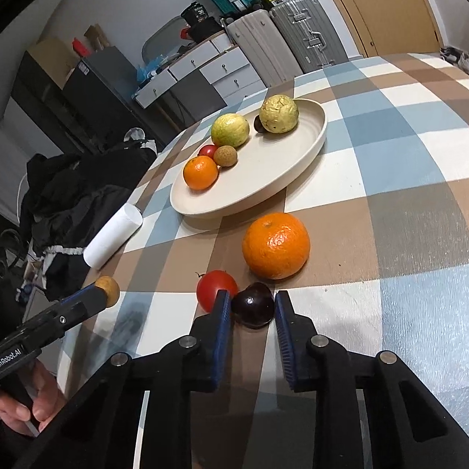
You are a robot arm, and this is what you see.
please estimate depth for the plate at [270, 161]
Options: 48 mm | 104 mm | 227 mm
227 mm
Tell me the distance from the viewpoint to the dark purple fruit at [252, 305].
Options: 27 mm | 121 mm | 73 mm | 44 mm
121 mm
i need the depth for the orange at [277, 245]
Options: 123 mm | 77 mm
123 mm
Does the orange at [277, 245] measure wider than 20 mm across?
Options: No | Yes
Yes
